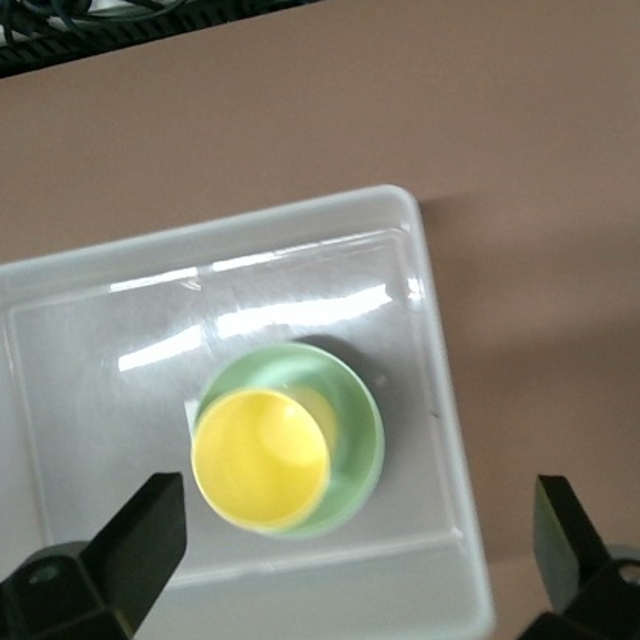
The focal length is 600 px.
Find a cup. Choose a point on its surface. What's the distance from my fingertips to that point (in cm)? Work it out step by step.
Where the fingertips would meet: at (360, 510), depth ≈ 16.4 cm
Cup: at (289, 447), depth ≈ 36.4 cm
Forward = object depth − fingertip depth = 36.4 − 16.4 = 20.0 cm
Right of the fingertips ≈ -5.6 cm
Down from the fingertips ≈ 3.7 cm
Total distance = √(forward² + right² + down²) = √(20.0² + (-5.6)² + 3.7²) = 21.1 cm
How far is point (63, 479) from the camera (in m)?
0.425
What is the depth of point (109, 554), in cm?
11.5
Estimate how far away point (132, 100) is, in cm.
42.3
